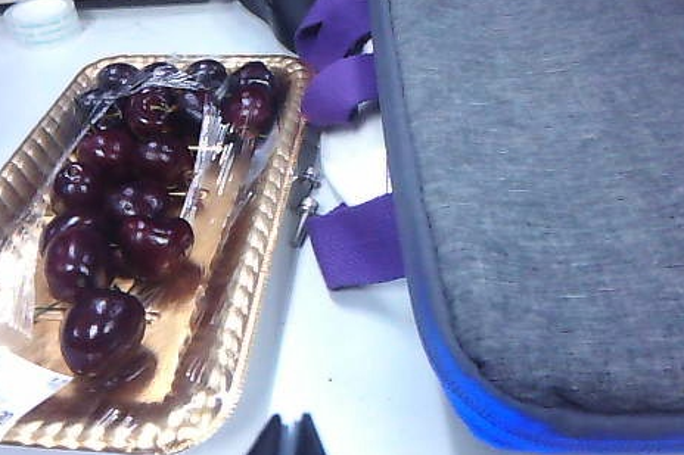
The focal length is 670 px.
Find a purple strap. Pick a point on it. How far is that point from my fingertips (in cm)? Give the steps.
Where the fingertips would meet: pixel (289, 416), depth ~ 9.6 cm
Purple strap: pixel (354, 239), depth ~ 27.4 cm
Ahead = object depth - fingertip depth = 27.4 - 9.6 = 17.8 cm
Right of the fingertips ~ 1.0 cm
Down from the fingertips ~ -0.3 cm
Straight-line distance = sqrt(ahead**2 + right**2 + down**2) = sqrt(17.8**2 + 1.0**2 + (-0.3)**2) = 17.8 cm
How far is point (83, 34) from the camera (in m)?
0.47
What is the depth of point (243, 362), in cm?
23.0
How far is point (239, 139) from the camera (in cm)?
33.1
